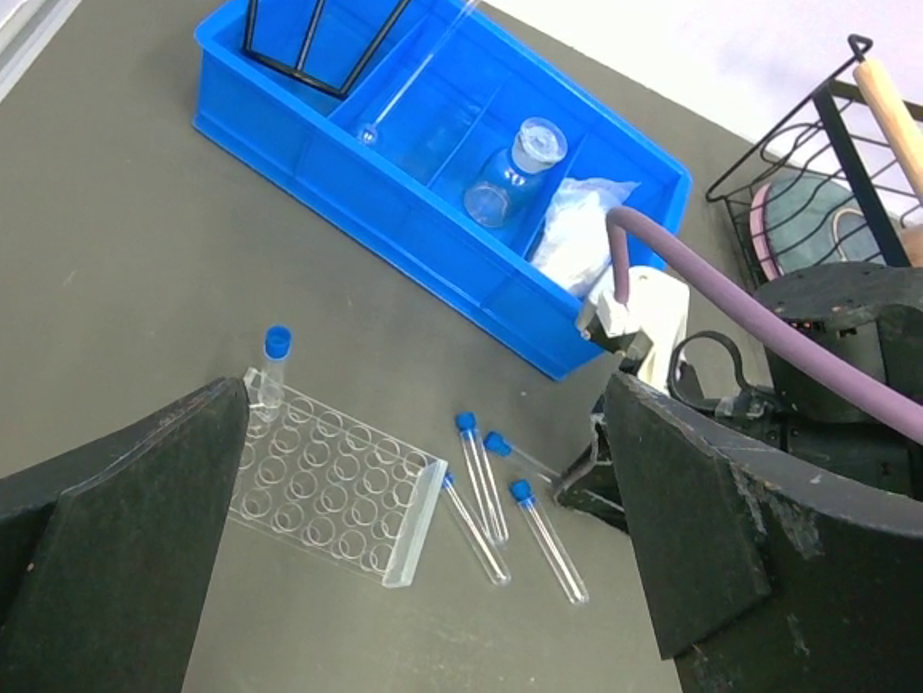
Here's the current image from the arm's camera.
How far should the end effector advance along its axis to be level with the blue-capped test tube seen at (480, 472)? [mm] 107 millimeters from the fingertips.
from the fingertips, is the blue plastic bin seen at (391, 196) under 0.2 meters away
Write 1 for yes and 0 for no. 0
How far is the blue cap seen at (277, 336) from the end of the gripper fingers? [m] About 0.182 meters straight-line.
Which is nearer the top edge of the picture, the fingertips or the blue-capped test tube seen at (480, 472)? The fingertips are closer to the top edge than the blue-capped test tube seen at (480, 472).
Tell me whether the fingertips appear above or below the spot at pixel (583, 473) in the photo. In the photo, the fingertips are above the spot at pixel (583, 473).
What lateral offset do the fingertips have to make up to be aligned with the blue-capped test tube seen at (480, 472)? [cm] I'd say 4.0 centimeters to the right.
